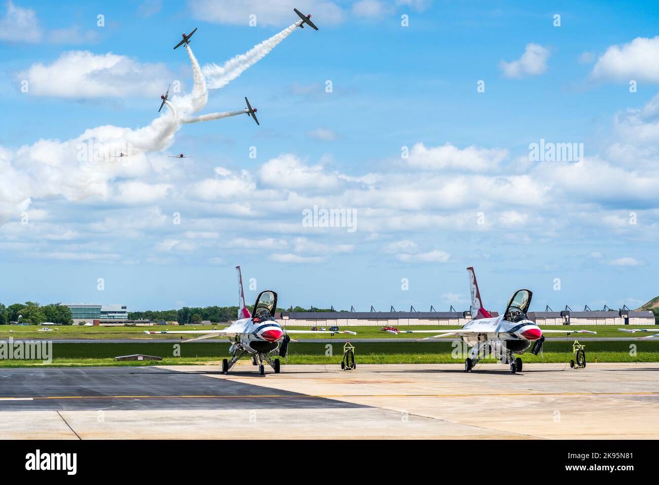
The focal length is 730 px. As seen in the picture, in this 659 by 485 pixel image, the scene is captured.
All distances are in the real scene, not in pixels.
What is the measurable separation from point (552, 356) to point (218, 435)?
53094 millimetres

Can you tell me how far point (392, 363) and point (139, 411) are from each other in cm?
3629

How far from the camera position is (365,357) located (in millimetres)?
63250

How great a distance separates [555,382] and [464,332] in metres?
10.4

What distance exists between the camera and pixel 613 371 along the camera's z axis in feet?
155

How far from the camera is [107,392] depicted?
3005 centimetres

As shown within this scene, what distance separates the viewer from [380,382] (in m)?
37.4

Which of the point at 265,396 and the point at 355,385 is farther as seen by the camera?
the point at 355,385

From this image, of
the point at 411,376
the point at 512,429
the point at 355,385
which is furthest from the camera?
the point at 411,376

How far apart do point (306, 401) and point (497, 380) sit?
1569 centimetres

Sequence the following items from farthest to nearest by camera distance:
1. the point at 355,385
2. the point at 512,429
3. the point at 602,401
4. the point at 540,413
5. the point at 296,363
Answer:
1. the point at 296,363
2. the point at 355,385
3. the point at 602,401
4. the point at 540,413
5. the point at 512,429

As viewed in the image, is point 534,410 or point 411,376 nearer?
point 534,410

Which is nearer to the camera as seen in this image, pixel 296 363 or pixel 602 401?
pixel 602 401

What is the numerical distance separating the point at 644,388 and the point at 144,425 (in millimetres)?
24340

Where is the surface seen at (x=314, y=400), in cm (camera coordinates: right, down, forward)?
(-56, 594, 2734)

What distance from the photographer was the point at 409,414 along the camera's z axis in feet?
76.1

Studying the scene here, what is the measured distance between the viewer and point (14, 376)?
134 ft

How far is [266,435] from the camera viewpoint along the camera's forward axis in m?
17.7

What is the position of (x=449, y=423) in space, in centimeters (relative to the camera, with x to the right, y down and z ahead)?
(341, 513, 2066)

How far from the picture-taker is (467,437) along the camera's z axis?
17.7 m

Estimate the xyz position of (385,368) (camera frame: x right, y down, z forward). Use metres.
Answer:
(3.97, 8.97, 52.00)

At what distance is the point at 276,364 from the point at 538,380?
15.0m
